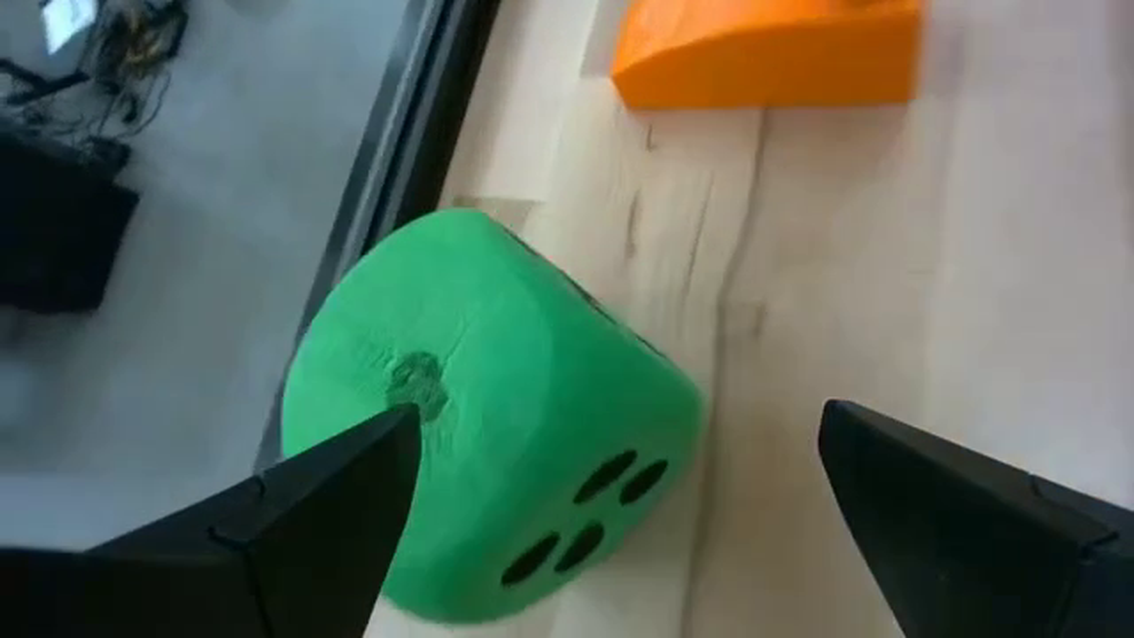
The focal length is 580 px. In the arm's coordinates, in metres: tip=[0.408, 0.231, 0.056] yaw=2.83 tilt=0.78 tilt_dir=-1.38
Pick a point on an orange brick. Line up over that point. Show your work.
Orange brick: pixel (764, 50)
Where the gripper would land: (625, 424)
Gap right in the picture ≈ 0.032 m
Gap up in the picture ≈ 0.108 m
Picture right, in the arm's axes = (cos(yaw), sin(yaw)) = (cos(2.83), sin(2.83)) = (-0.952, 0.307)
Picture up, in the arm's axes = (-sin(yaw), cos(yaw)) = (-0.307, -0.952)
Move = gap right * picture right + gap up * picture up = 0.032 * (-0.952, 0.307) + 0.108 * (-0.307, -0.952) = (-0.064, -0.093) m
Goal = tip + move = (0.408, 0.231) + (-0.064, -0.093) = (0.344, 0.138) m
Distance to move = sqrt((-0.064)^2 + (-0.093)^2) = 0.113 m
Lined up before moving (within 0.02 m)? 0.113 >= 0.02, so no
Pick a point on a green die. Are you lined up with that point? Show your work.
Green die: pixel (488, 417)
Where the gripper would land: (625, 424)
Gap right in the picture ≈ -0.019 m
Gap up in the picture ≈ 0.000 m
Picture right, in the arm's axes = (cos(yaw), sin(yaw)) = (cos(2.83), sin(2.83)) = (-0.952, 0.307)
Picture up, in the arm's axes = (-sin(yaw), cos(yaw)) = (-0.307, -0.952)
Move = gap right * picture right + gap up * picture up = -0.019 * (-0.952, 0.307) + 0.000 * (-0.307, -0.952) = (0.018, -0.006) m
Goal = tip + move = (0.408, 0.231) + (0.018, -0.006) = (0.426, 0.225) m
Distance to move = sqrt(0.018^2 + (-0.006)^2) = 0.019 m
Lined up (within 0.02 m)? 0.019 < 0.02, so yes
